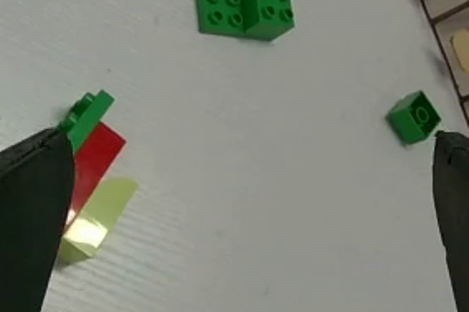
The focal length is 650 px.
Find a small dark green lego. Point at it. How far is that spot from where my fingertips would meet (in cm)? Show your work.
Where the fingertips would meet: pixel (249, 145), depth ~ 14.9 cm
Small dark green lego: pixel (412, 116), depth ~ 53.1 cm
Forward = object depth - fingertip depth = 53.1 - 14.9 = 38.2 cm
Right of the fingertips ~ 11.9 cm
Down from the fingertips ~ 1.9 cm
Total distance = sqrt(forward**2 + right**2 + down**2) = sqrt(38.2**2 + 11.9**2 + 1.9**2) = 40.1 cm
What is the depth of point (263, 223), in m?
0.434
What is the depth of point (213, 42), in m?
0.460
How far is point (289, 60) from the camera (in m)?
0.498
